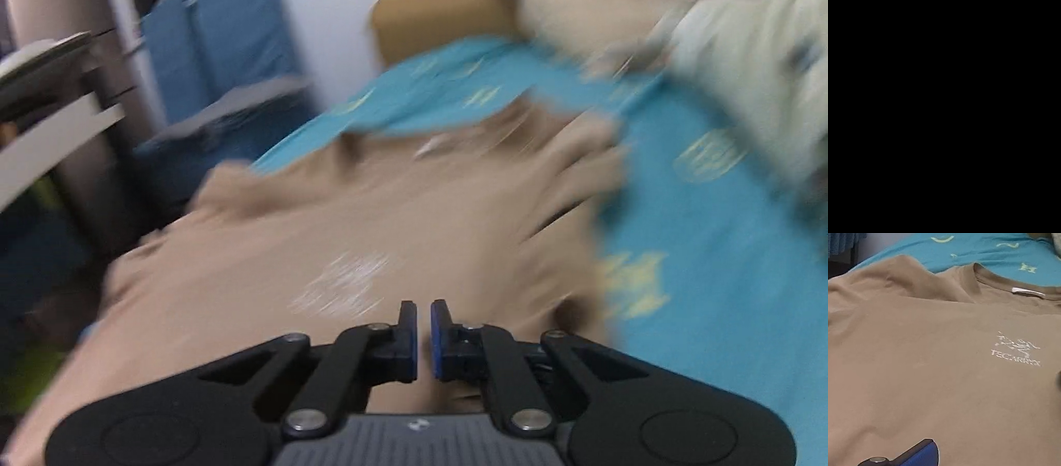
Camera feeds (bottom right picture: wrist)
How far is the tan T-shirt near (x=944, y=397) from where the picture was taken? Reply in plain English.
11.4 inches from the camera.
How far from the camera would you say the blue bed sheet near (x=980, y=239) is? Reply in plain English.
The camera is 29.2 inches from the blue bed sheet near (x=980, y=239).
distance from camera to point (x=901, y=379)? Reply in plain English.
Looks like 11.8 inches.
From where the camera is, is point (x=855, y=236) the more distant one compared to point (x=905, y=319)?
yep
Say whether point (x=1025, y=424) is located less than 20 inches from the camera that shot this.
yep
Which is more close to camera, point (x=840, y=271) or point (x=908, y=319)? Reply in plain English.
Point (x=908, y=319) is nearer the lens.
